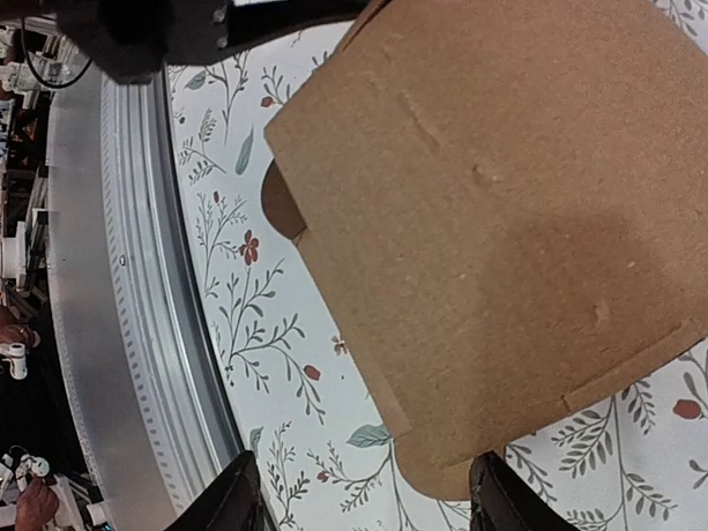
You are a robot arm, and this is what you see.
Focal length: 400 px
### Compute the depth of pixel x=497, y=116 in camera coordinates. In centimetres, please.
approximately 7.5 centimetres

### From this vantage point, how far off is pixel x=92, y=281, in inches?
approximately 16.2 inches

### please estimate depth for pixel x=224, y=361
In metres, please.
approximately 0.241 metres

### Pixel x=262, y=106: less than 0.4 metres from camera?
yes

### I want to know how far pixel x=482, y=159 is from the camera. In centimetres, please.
approximately 7.8 centimetres

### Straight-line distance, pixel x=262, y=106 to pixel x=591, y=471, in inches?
approximately 9.6 inches

